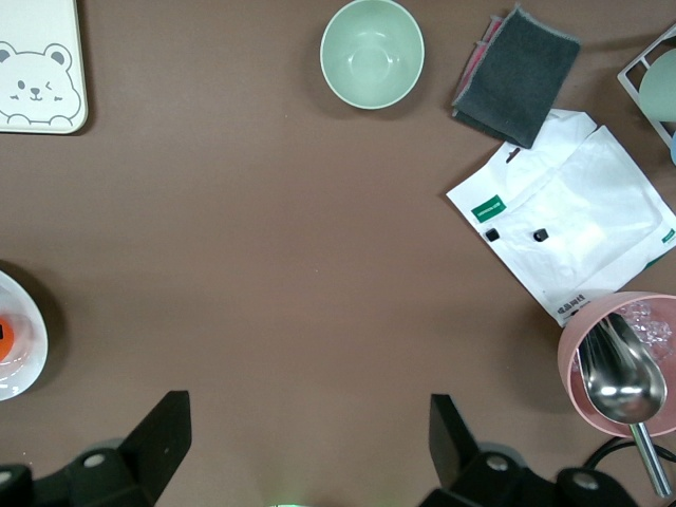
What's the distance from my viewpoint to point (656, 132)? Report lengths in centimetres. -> The depth is 53.2 cm.
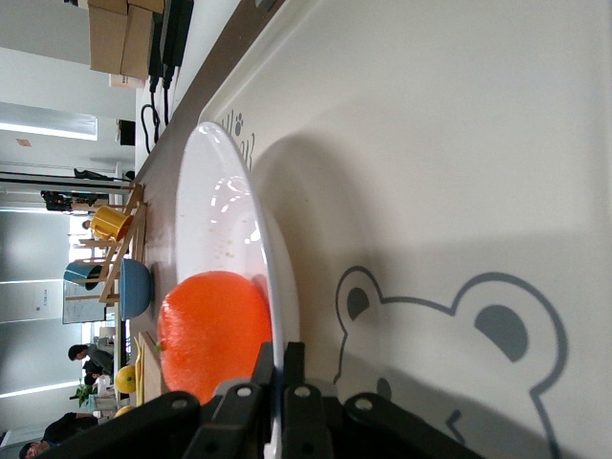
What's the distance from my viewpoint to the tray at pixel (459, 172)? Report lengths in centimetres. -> The depth is 12.5 cm.
